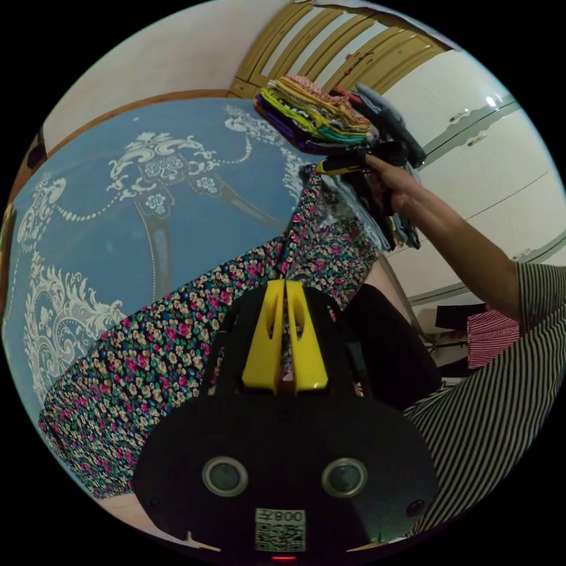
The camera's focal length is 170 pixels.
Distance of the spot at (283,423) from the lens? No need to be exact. I'd estimate 2 inches.
